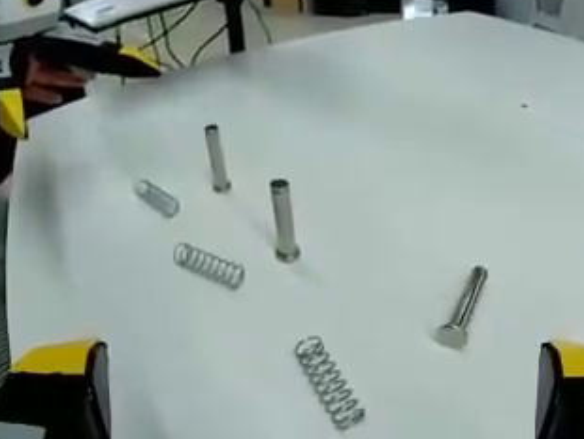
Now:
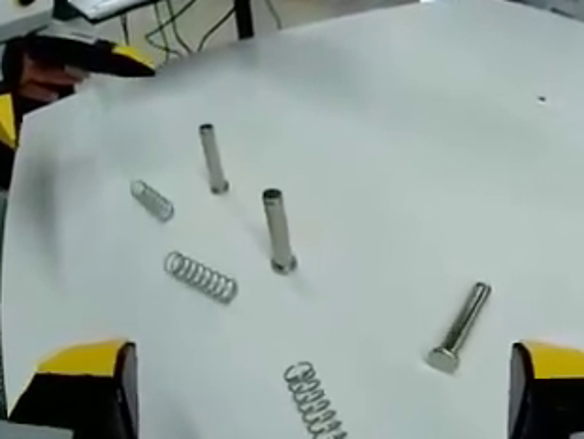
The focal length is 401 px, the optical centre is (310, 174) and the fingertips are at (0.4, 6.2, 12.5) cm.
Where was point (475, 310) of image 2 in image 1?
[475, 291]
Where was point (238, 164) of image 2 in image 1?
[237, 167]
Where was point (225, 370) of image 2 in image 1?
[234, 349]
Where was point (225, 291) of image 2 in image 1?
[233, 277]
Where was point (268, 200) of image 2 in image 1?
[275, 189]
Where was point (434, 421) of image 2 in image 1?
[443, 391]
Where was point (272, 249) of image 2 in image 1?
[277, 238]
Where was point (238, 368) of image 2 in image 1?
[246, 348]
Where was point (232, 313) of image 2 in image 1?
[239, 298]
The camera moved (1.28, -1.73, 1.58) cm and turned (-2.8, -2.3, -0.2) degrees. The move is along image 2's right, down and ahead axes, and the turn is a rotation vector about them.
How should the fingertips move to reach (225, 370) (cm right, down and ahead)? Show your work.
Same point in image 1: (234, 349)
Lens distortion: too large to triangulate
Estimated depth ≈ 19.1 cm
Right of the camera ≈ -4.5 cm
Down from the camera ≈ 10.4 cm
From the fingertips = (right, down, depth) − fingertips = (-4.5, 10.4, 19.1) − (0.4, 6.2, 12.5) = (-4.9, 4.2, 6.6) cm
Would the fingertips close on that exact spot? no
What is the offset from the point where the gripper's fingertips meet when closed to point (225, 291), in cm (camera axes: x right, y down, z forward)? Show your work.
Same point in image 1: (233, 277)
Lens distortion: small
Without the rotation = (233, 277) rotated by (2.8, 2.3, 0.2) degrees = (250, 255)
Parallax in y = 255 − 291 = -36 px
Pixels from centre = 255 − 174 = 81 px
Depth = (focal length × move down − pixels from centre × move ahead) / parallax = (401 × (-1.73) − 81 × 1.58) / (-36) = (-693.73 − 127.98) / (-36) = -821.71 / (-36) = 22.8 cm
Right of the camera ≈ -5.1 cm
Down from the camera ≈ 6.9 cm
From the fingertips = (right, down, depth) − fingertips = (-5.1, 6.9, 22.8) − (0.4, 6.2, 12.5) = (-5.5, 0.7, 10.3) cm
Would the fingertips close on that exact spot? no
